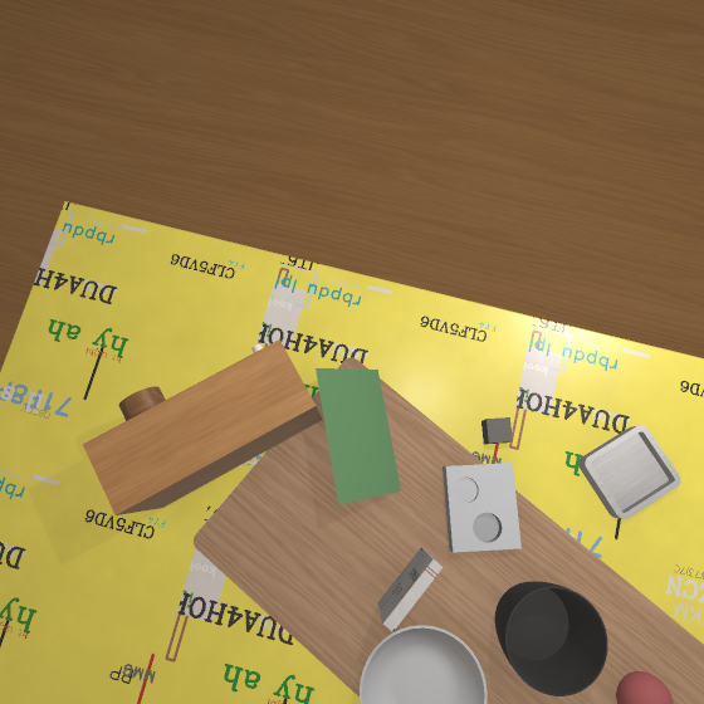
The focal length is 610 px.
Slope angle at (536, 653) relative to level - 1°
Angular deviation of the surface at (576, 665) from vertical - 6°
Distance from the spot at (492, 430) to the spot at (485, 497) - 7.8cm
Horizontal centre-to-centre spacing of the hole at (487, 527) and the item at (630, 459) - 18.7cm
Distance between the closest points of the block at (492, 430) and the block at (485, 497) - 2.4cm
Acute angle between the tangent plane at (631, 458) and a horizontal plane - 0°
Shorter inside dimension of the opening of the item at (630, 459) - 6.8cm
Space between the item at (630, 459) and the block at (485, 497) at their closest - 8.7cm
